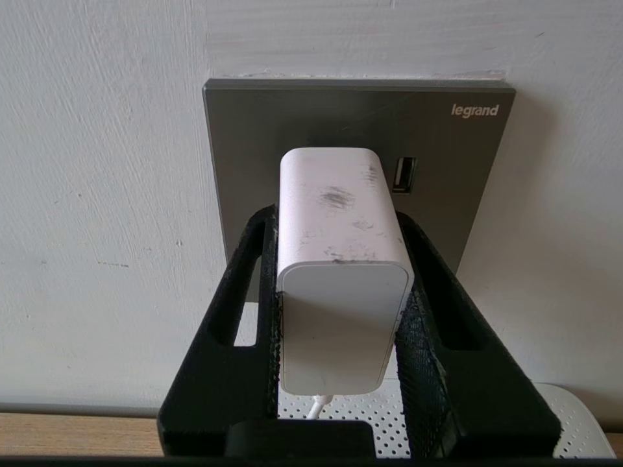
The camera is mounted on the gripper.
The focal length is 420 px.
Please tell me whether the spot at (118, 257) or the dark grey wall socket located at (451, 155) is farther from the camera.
spot at (118, 257)
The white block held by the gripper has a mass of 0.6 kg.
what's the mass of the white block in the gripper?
The white block's mass is 0.6 kg.
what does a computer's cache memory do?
It keeps frequently used data close to the processor so it can be accessed faster.
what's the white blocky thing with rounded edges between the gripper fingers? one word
charger
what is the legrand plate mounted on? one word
wall
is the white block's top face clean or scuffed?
scuffed with dark marks
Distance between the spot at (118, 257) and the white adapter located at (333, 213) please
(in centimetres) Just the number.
12.2
